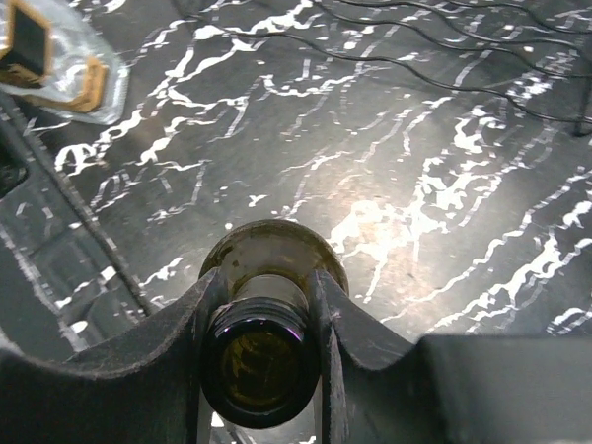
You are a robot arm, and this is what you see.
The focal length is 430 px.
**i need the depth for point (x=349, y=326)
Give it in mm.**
93 mm

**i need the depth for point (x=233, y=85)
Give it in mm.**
390 mm

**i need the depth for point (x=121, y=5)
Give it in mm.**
392 mm

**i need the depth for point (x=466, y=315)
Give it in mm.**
386 mm

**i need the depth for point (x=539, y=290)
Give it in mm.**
386 mm

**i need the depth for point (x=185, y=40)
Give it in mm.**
391 mm

